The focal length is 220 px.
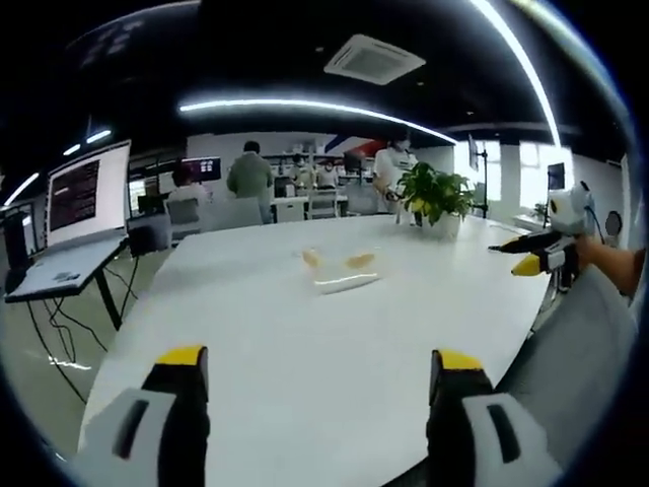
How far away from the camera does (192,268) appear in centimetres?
56.8

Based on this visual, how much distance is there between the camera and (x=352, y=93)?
3370 millimetres

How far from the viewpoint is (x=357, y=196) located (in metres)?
2.664

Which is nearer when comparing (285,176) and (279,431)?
(279,431)

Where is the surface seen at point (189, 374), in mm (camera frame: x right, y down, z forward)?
(-58, 55, 71)

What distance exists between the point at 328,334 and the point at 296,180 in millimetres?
4551

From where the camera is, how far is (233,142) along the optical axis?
4909mm

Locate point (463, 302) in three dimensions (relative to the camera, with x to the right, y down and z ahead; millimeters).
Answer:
(293, 103, 354)

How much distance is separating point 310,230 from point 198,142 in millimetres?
5571

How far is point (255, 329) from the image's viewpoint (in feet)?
1.041

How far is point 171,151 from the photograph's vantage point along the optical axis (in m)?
4.295

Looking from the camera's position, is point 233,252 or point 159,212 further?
point 159,212

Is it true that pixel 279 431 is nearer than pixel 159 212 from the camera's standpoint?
Yes

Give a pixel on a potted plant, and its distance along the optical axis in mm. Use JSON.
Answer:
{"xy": [436, 198], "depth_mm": 755}

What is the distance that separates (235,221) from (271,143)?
4815 millimetres

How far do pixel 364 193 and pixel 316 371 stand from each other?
9.409 ft

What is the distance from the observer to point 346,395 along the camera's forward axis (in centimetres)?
19.9

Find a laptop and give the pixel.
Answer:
(76, 218)

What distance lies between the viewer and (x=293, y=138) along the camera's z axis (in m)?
5.457
